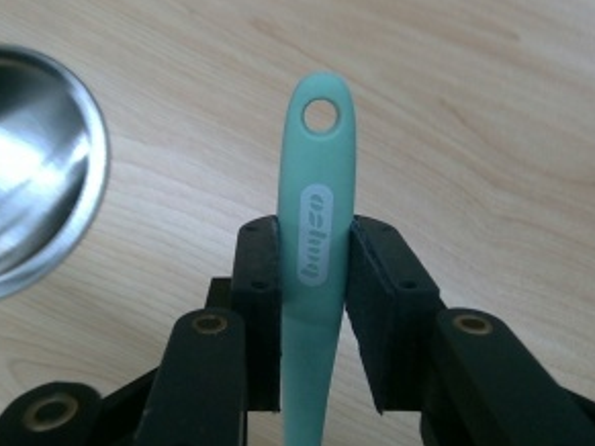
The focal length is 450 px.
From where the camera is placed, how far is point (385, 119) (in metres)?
0.244

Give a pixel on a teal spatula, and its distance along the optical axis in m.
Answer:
(313, 234), 0.099 m

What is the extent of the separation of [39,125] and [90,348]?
0.123 meters

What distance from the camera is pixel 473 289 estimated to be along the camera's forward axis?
0.226m

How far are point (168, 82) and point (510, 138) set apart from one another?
0.189 metres

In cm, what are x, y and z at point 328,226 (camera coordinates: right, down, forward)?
(0.7, 0.1, 9.8)

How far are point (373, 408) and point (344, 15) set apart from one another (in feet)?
0.696

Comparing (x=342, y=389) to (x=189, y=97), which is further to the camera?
(x=189, y=97)

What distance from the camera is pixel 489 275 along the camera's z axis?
228 millimetres

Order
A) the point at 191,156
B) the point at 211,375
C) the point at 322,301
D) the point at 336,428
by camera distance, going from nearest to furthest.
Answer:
the point at 211,375 < the point at 322,301 < the point at 336,428 < the point at 191,156

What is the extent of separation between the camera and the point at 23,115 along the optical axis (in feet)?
0.766

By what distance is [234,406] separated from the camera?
0.053 m

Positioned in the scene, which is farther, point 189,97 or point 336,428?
point 189,97

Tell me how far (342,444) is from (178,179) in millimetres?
154

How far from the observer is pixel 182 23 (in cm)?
25.2

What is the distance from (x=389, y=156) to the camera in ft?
0.786

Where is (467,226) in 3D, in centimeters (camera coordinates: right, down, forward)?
(8.7, 0.2, 23.3)

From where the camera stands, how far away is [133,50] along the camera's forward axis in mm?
248
